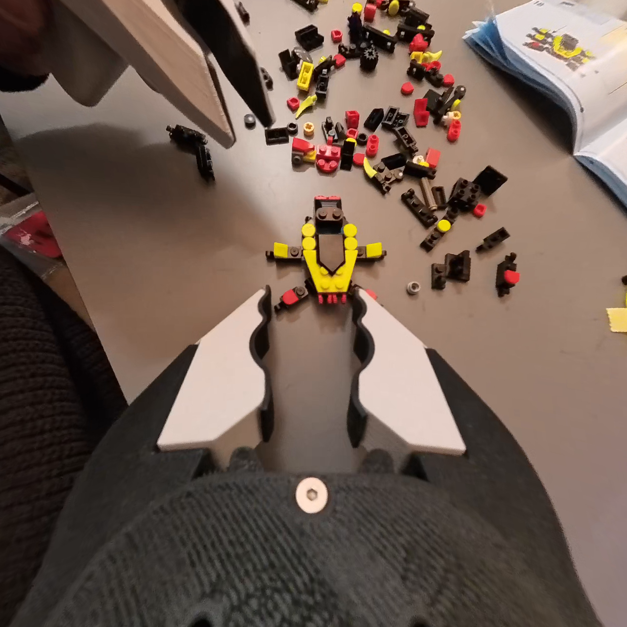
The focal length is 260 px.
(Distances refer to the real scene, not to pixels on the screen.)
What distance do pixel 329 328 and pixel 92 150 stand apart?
0.642 feet

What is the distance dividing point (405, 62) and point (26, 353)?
1.010 ft

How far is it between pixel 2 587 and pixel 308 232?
186 millimetres

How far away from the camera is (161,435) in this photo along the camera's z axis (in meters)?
0.06

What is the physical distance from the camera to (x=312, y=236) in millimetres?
150

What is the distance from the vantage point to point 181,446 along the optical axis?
0.06m

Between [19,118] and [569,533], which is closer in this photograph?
[569,533]

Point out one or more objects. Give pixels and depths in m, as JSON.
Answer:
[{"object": "small black assembly", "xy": [205, 161], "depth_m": 0.169}, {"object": "partly built lego model", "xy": [327, 251], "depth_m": 0.147}, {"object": "grey table", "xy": [136, 220], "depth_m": 0.167}]

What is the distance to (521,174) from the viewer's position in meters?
0.19

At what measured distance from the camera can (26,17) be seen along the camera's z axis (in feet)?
0.30

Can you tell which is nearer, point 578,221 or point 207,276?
point 207,276

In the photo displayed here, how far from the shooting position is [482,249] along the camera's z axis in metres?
0.17

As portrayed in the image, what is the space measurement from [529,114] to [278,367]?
10.54 inches

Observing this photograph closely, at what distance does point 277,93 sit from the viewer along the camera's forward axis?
0.19 m

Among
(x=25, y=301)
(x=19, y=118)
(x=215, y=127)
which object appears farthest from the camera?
(x=19, y=118)

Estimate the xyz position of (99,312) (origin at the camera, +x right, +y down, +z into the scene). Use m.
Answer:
(-0.125, 0.000, 0.154)

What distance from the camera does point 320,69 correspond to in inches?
7.45

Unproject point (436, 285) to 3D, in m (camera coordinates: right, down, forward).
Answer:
(0.078, -0.018, 0.167)
